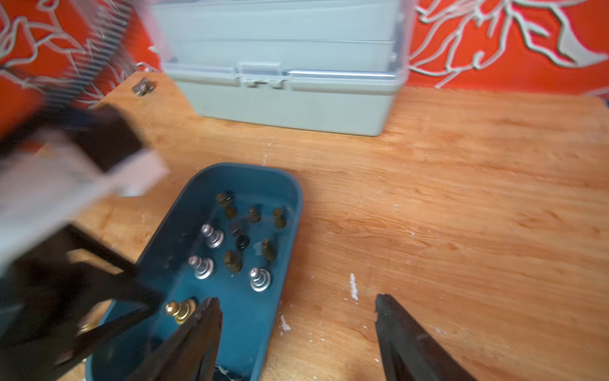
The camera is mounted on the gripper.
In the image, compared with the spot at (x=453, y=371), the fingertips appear higher.
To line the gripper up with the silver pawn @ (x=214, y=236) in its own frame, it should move 12.0 cm to the left and 10.7 cm down.
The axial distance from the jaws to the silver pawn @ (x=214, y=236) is 17.7 cm.
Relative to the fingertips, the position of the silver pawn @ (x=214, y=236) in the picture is higher.
